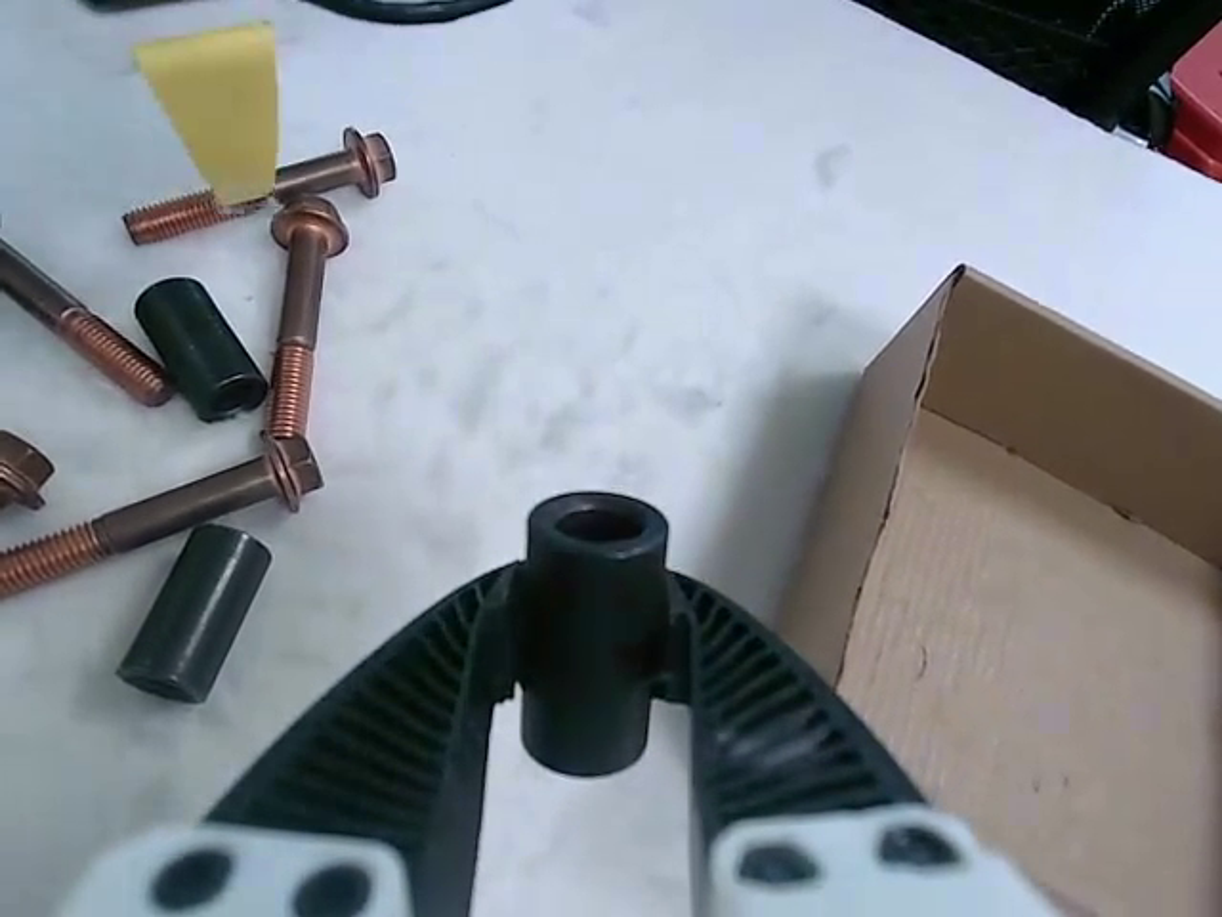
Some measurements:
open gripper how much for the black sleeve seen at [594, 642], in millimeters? 22 millimeters
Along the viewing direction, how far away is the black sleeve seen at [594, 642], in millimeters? 116 millimeters
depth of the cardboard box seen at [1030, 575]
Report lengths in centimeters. 25.2 centimeters
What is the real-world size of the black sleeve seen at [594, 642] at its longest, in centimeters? 4.0 centimeters
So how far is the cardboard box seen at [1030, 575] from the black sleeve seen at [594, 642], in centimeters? 18.3 centimeters
